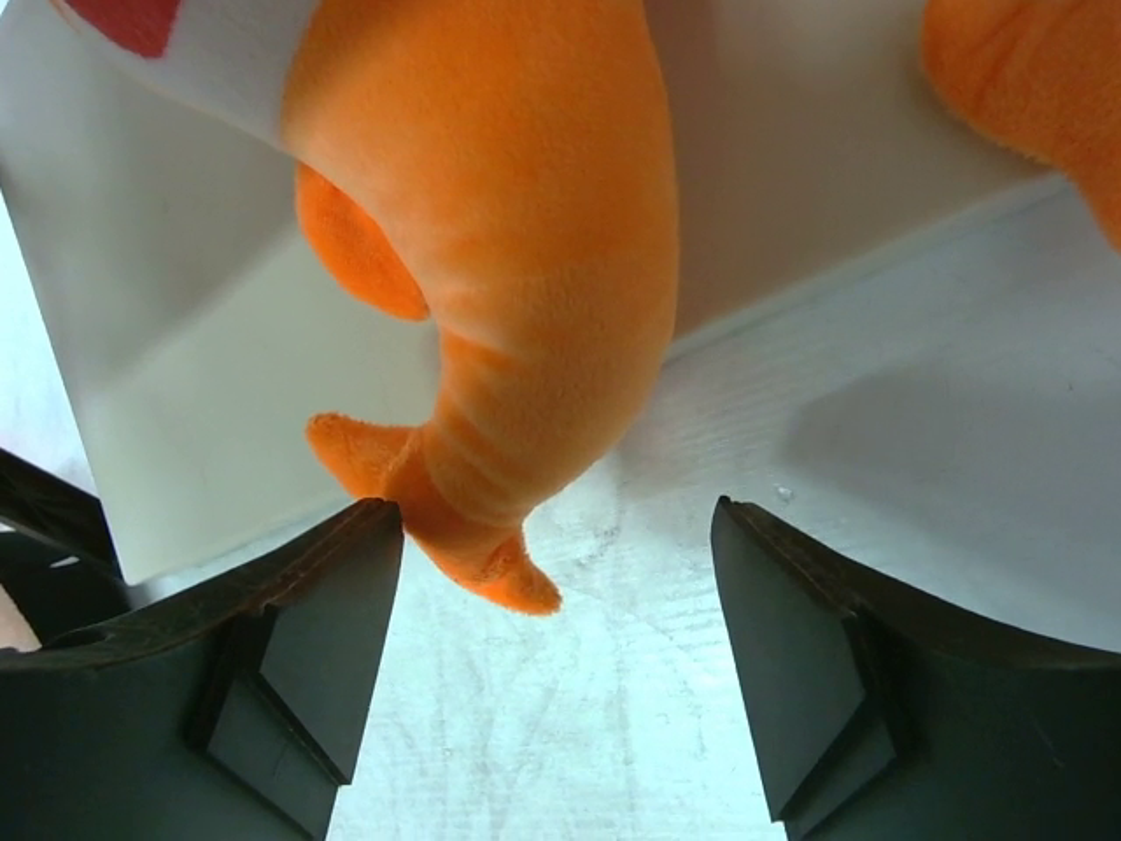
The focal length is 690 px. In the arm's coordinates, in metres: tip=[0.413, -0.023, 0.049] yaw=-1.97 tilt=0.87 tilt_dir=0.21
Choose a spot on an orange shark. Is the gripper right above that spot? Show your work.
Orange shark: pixel (508, 261)
Going straight down, the gripper lands at: (543, 505)
Offset right in the picture ≈ 0.010 m (measured parallel to the ground, though from here the point appears left of the landing spot)
Offset up in the picture ≈ 0.051 m
Picture right, in the arm's axes = (cos(yaw), sin(yaw)) = (cos(-1.97), sin(-1.97)) = (-0.389, -0.921)
Picture up, in the arm's axes = (-sin(yaw), cos(yaw)) = (0.921, -0.389)
Move = offset right × picture right + offset up × picture up = 0.010 × (-0.389, -0.921) + 0.051 × (0.921, -0.389) = (0.043, -0.029) m
Target = tip + move = (0.413, -0.023) + (0.043, -0.029) = (0.456, -0.052) m
Length of the move = √(0.043² + (-0.029)²) = 0.052 m
Lined up (within 0.02 m)? 0.052 ≥ 0.02, so no
